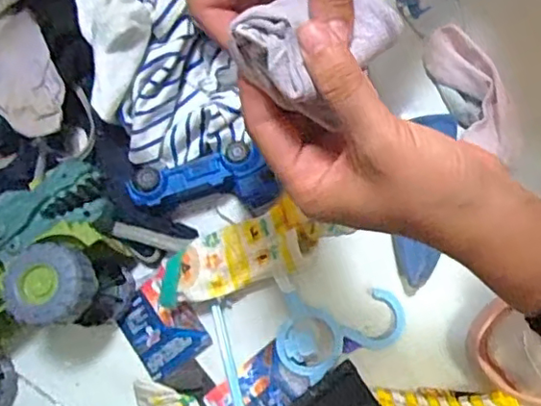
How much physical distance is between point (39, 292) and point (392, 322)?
27.8cm

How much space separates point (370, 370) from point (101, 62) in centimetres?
34.2

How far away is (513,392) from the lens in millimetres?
464

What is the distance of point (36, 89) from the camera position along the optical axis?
53.1 centimetres

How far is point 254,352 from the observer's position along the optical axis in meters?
0.52

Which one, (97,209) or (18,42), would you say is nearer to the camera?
(97,209)

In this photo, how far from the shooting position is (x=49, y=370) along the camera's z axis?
537 millimetres

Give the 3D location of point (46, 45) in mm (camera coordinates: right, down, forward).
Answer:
(-192, -137, 540)

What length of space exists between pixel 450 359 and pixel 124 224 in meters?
0.30

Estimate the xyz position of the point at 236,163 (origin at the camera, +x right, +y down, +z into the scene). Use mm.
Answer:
(-27, -34, 500)

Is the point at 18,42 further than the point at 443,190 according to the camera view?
Yes

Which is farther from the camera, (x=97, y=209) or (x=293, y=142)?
(x=97, y=209)

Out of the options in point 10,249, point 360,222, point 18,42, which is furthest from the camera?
point 18,42

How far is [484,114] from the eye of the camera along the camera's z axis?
505 mm

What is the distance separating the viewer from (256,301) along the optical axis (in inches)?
20.79

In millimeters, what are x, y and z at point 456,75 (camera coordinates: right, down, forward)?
(170, -117, 519)

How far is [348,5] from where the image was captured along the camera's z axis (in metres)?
0.26

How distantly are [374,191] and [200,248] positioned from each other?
0.28 m

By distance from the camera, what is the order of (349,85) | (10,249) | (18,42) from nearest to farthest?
(349,85) < (10,249) < (18,42)

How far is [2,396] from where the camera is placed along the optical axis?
53.2cm

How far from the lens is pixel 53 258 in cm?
45.1

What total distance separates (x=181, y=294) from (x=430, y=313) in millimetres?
214
